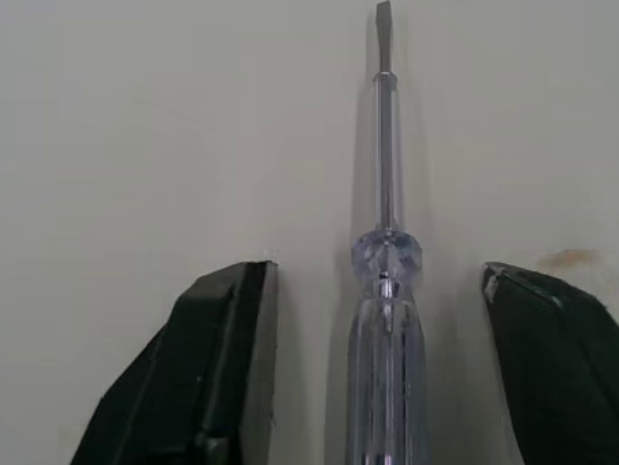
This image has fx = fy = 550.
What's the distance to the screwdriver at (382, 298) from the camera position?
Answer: 9.9 cm
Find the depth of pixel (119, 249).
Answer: 10.7 cm
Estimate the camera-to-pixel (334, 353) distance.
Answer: 9.6 cm
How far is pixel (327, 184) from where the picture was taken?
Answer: 11.2 cm
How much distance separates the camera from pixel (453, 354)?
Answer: 9.8 cm
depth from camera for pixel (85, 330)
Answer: 10.0 cm
